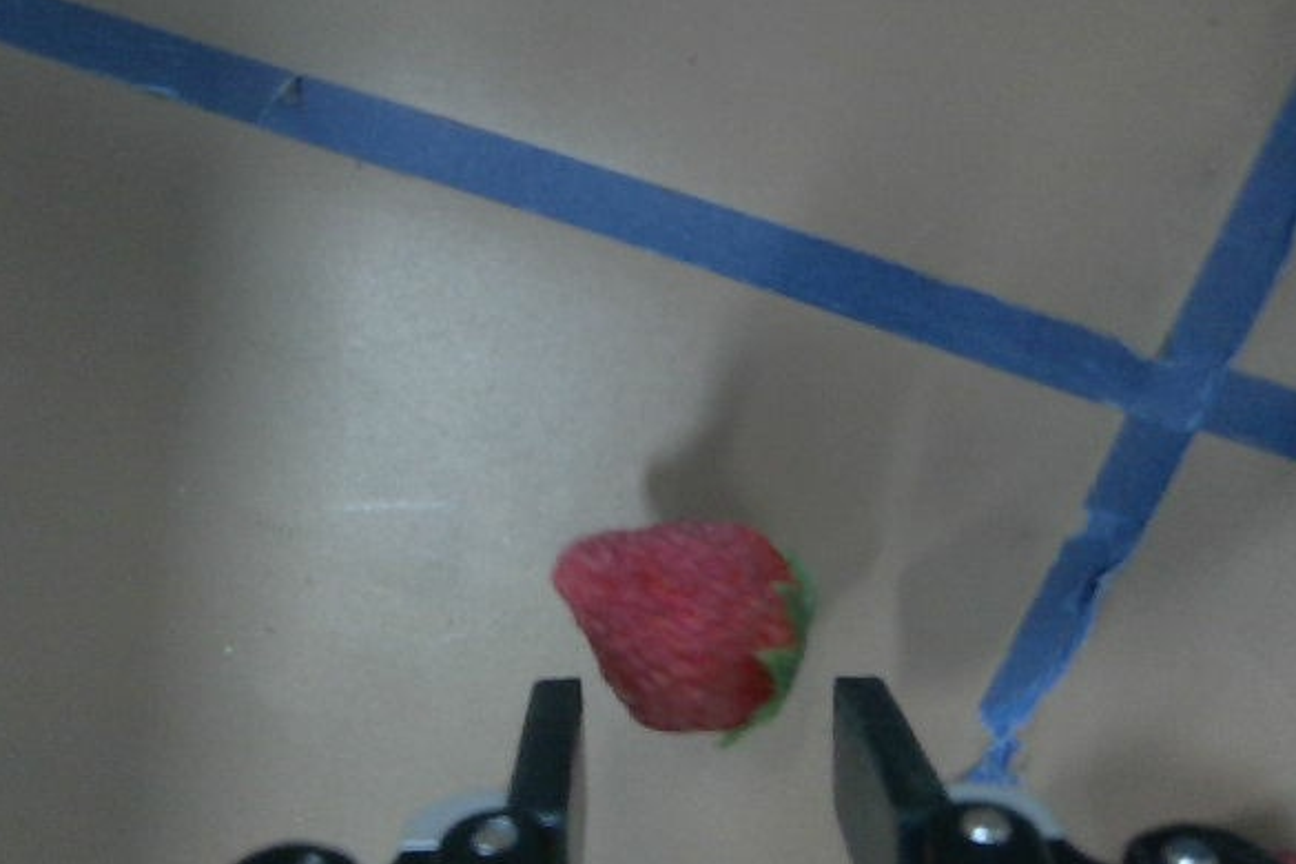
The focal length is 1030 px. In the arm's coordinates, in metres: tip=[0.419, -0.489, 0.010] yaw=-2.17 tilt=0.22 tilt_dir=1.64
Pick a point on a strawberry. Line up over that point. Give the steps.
Strawberry: pixel (685, 625)
Where the gripper would land: (717, 694)
Offset right in the image: about -0.002 m
Offset up in the image: about 0.025 m
Image right, in the arm's axes = (cos(yaw), sin(yaw)) = (cos(-2.17), sin(-2.17)) = (-0.564, -0.826)
Image up, in the arm's axes = (-sin(yaw), cos(yaw)) = (0.826, -0.564)
Move = offset right * image right + offset up * image up = -0.002 * (-0.564, -0.826) + 0.025 * (0.826, -0.564) = (0.022, -0.012) m
New position = tip + move = (0.419, -0.489) + (0.022, -0.012) = (0.441, -0.501) m
Length of the move = sqrt(0.022^2 + (-0.012)^2) = 0.025 m
Lined up before the move (within 0.02 m)? 0.025 >= 0.02, so no
